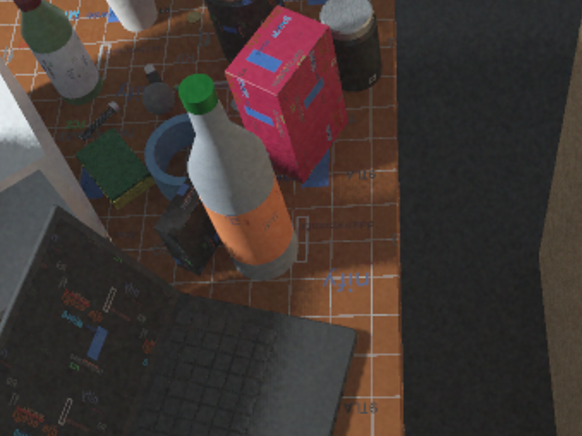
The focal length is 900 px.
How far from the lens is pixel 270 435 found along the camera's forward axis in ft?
2.903

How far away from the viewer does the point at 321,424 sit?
0.881 meters

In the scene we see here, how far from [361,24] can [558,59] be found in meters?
1.331

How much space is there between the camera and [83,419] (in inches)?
33.99

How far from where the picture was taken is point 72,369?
85.6cm

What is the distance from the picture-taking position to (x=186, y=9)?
1187mm

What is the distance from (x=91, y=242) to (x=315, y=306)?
244 mm

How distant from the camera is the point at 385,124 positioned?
41.35 inches

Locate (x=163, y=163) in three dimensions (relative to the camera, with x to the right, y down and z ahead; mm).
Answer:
(-151, -64, 1062)

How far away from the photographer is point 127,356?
91.2 cm

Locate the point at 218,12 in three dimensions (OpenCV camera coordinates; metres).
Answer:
(-0.083, -0.235, 1.030)

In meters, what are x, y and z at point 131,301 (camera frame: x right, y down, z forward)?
(-0.164, 0.086, 0.919)

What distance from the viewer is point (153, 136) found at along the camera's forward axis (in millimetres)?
1037

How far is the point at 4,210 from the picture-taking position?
1065mm
